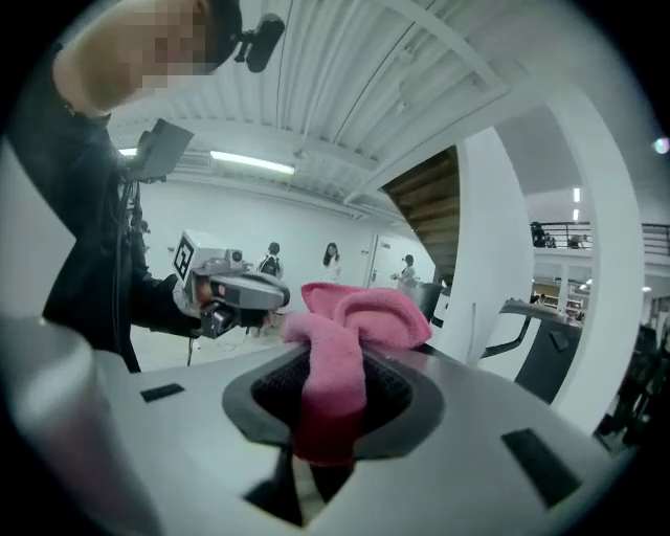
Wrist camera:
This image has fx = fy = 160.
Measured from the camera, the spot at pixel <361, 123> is 136.0 cm away.
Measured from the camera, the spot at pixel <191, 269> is 15.9 cm away.
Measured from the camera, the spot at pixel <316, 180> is 284.3 cm away.
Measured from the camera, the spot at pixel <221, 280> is 17.1 cm away.
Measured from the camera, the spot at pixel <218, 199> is 272.9 cm away.
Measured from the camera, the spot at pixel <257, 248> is 309.0 cm away.
